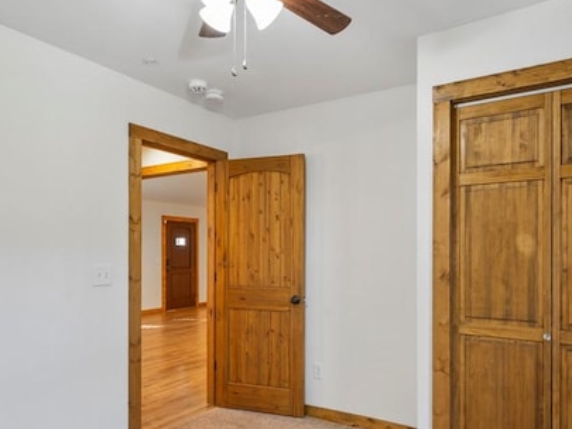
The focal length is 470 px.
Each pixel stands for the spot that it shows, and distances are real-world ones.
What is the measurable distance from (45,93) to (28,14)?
453mm

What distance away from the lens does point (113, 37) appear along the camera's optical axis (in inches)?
106

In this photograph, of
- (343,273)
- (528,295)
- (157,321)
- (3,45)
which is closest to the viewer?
(528,295)

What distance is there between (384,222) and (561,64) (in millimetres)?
1531

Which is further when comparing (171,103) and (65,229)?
(171,103)

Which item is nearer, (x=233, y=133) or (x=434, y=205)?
(x=434, y=205)

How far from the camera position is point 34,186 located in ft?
8.88

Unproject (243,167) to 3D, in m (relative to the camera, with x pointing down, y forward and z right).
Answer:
(-0.39, 3.94, -0.35)

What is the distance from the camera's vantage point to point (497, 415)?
88.8 inches

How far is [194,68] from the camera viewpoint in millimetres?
3088

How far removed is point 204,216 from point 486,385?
28.9ft

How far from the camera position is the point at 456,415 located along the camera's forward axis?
2361 millimetres

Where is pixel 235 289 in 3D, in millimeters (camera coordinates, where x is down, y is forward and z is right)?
(635, 3885, -418)

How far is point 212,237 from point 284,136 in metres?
1.06

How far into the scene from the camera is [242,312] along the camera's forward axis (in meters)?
3.85

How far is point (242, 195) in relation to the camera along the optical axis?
394 cm

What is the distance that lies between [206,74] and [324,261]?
160cm

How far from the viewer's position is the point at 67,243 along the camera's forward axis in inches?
112

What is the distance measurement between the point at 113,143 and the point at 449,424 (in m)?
2.65

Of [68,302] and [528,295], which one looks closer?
[528,295]

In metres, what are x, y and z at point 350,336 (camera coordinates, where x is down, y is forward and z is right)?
(0.93, 3.45, 0.49)

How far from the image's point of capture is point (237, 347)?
3839 mm

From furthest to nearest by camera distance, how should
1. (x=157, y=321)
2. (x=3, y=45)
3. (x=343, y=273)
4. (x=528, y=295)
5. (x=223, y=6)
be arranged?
(x=157, y=321)
(x=343, y=273)
(x=3, y=45)
(x=528, y=295)
(x=223, y=6)
